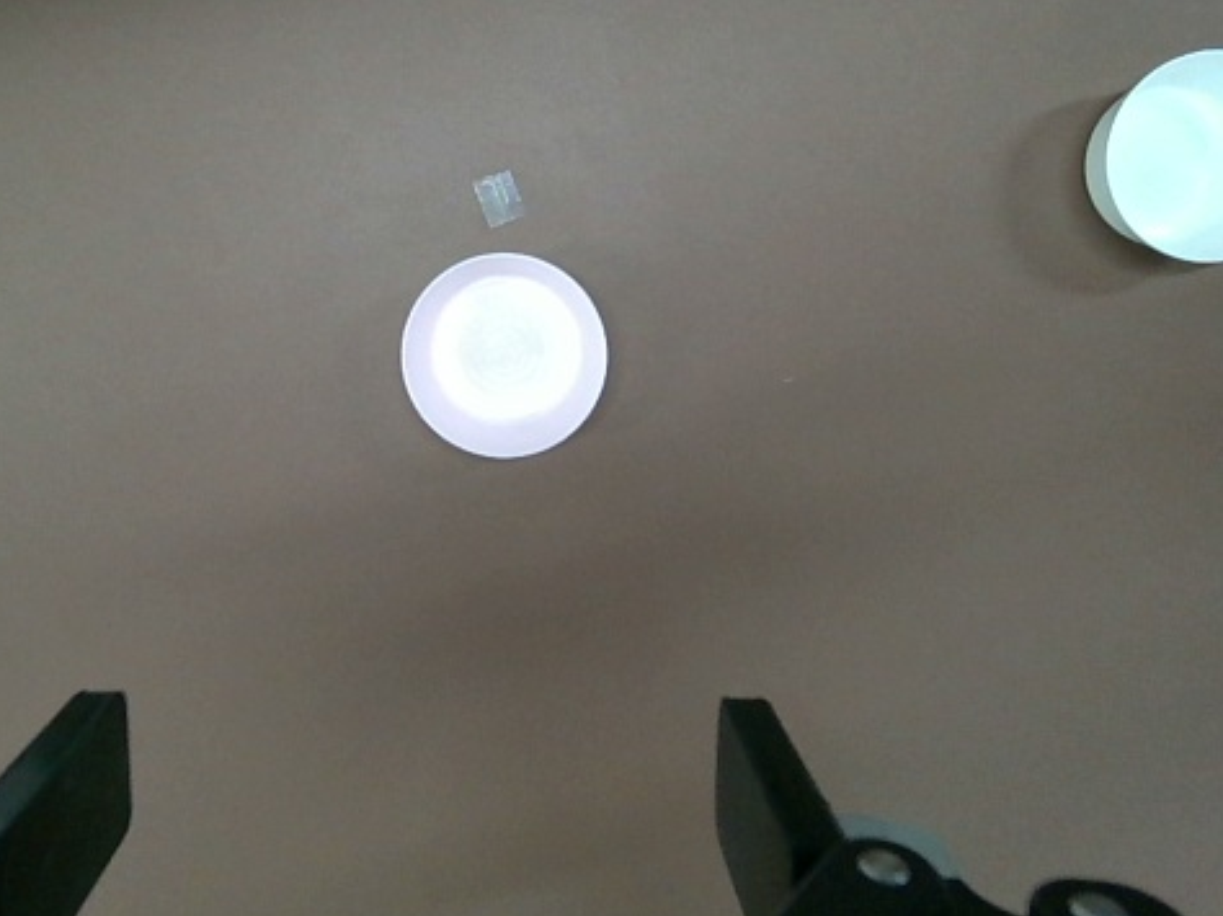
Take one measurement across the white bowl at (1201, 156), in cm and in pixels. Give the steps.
Actual size: about 12.4 cm
Edge pixels: (1195, 52), (1195, 264)
Size in pixels = 264 - 52 = 212 px
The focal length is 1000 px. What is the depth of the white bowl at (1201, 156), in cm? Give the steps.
Distance = focal length * actual size / size in pixels = 1000 * 12.4 / 212 = 58.5 cm
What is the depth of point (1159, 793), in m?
0.62
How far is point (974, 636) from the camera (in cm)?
62.3
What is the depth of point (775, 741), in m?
0.13
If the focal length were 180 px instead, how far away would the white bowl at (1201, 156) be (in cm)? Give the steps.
Distance = focal length * actual size / size in pixels = 180 * 12.4 / 212 = 10.5 cm
